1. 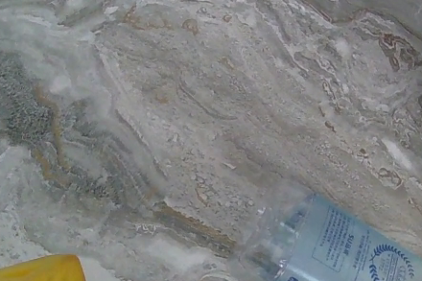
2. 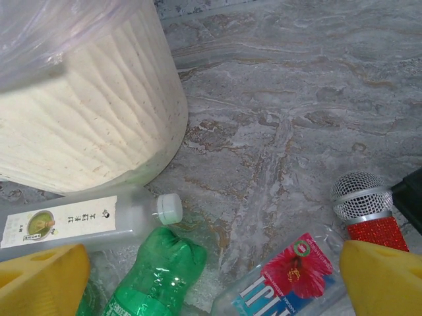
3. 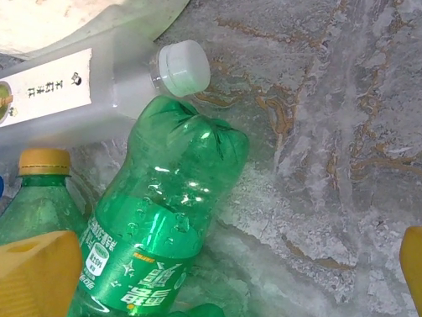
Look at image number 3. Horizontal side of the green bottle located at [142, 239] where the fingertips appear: right
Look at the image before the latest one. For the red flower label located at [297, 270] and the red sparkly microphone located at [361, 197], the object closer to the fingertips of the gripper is the red flower label.
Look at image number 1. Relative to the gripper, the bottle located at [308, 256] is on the right.
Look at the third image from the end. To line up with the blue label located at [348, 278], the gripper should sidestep right.
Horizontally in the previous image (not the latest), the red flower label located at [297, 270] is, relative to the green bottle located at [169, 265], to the right.
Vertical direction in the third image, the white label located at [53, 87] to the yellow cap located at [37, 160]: down.
